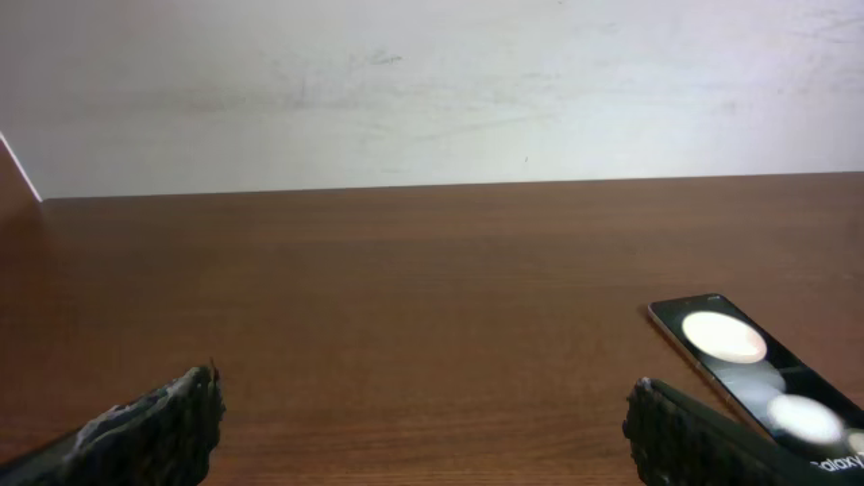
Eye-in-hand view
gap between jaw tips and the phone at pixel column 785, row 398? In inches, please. Close to 12.0 in.
